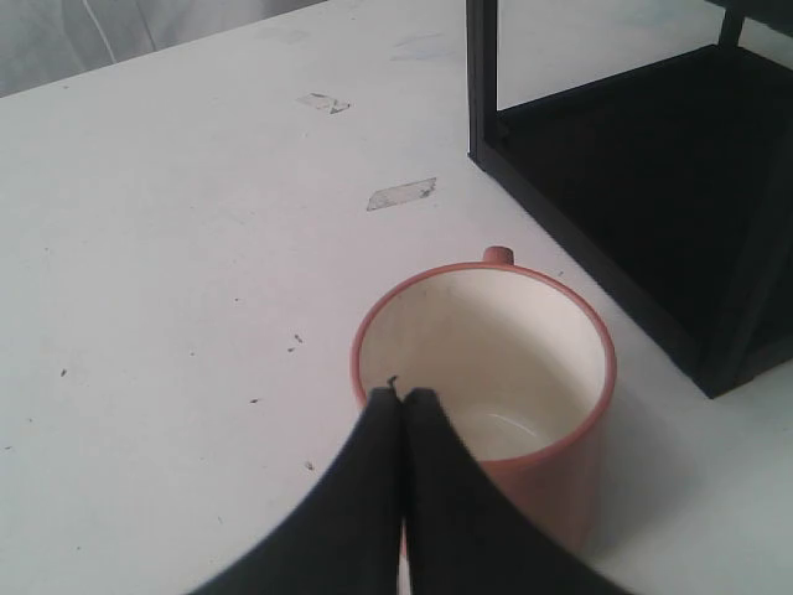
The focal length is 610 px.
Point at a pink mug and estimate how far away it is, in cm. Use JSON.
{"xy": [513, 352], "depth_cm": 23.4}
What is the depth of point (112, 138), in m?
0.53
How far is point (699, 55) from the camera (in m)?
0.48
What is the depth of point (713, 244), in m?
0.32
